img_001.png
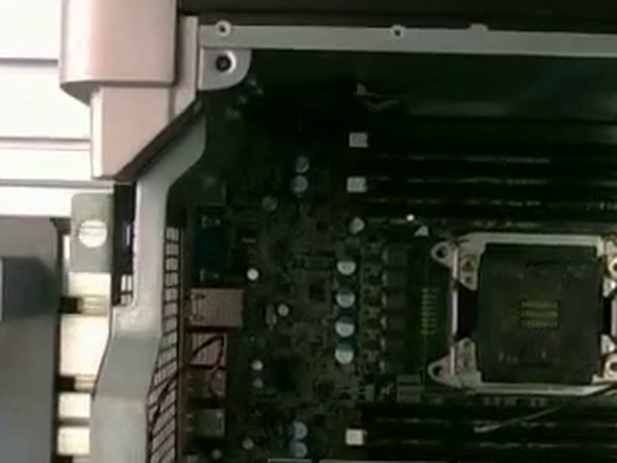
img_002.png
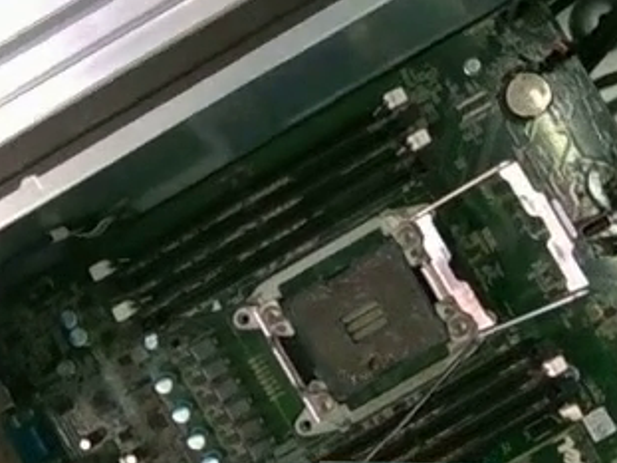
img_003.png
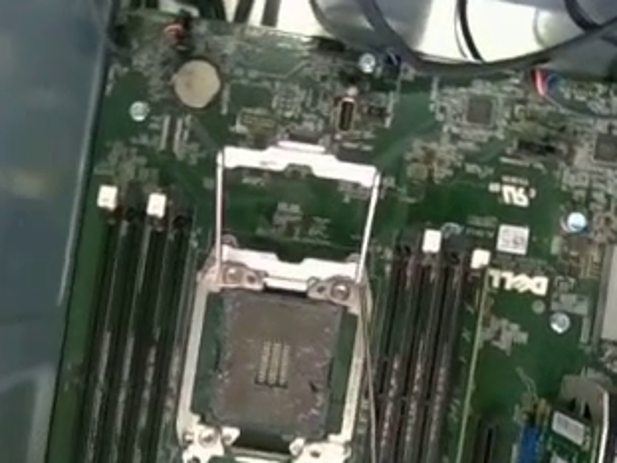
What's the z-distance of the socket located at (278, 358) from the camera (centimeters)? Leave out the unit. 33.8
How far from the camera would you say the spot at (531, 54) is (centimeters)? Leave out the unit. 33.5
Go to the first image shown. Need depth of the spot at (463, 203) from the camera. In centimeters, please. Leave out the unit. 37.1
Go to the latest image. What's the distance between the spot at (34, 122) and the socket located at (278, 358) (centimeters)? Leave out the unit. 13.8
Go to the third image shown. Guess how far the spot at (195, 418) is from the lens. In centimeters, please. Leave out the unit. 33.7
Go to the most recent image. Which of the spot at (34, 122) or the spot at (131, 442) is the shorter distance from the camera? spot at (34, 122)
